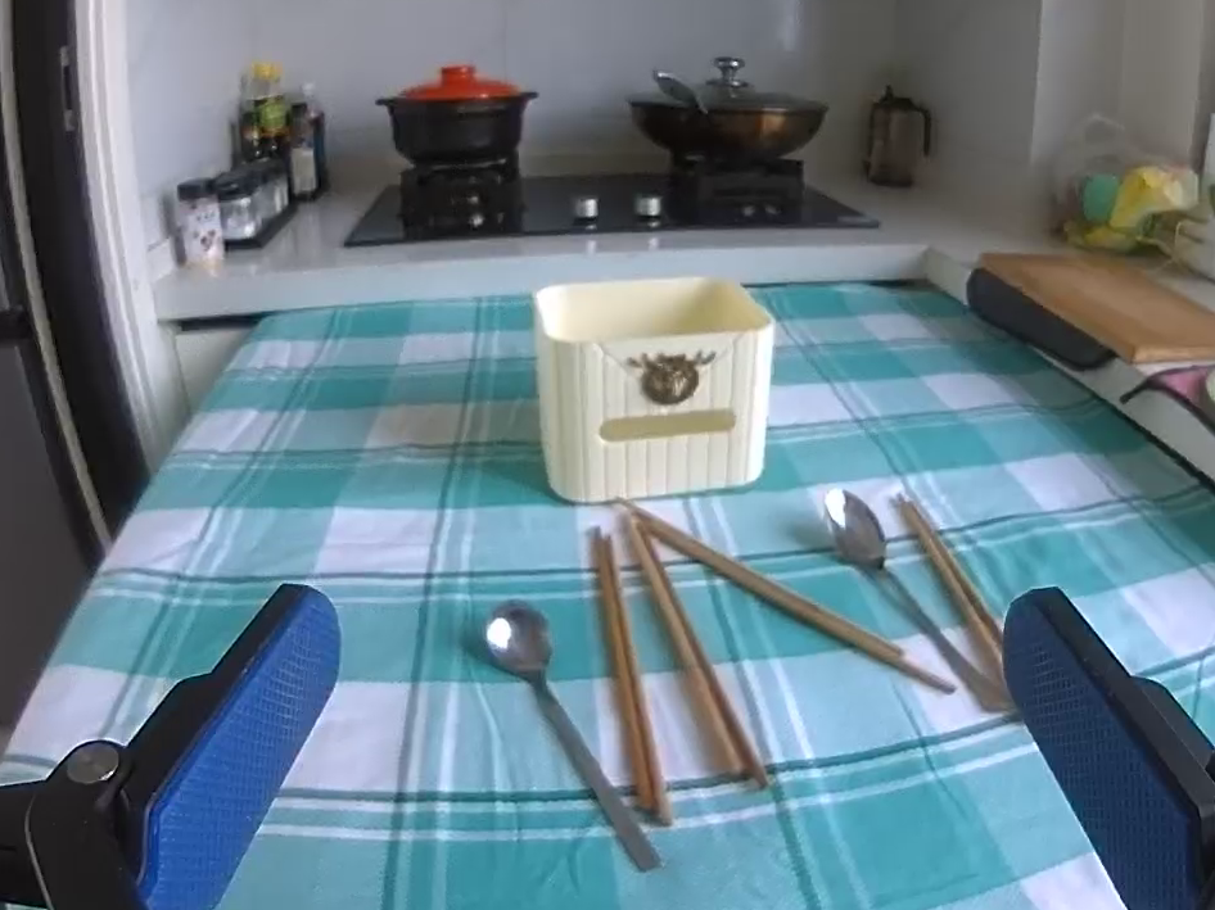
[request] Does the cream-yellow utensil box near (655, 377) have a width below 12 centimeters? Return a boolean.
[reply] False
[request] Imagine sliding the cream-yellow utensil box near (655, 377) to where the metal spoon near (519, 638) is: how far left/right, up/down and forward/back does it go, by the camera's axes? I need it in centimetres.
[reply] left: 7.3, down: 14.1, back: 12.5
